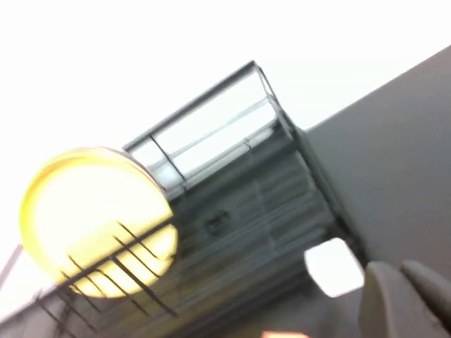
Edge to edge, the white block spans 4 centimetres.
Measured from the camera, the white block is 39 centimetres away.
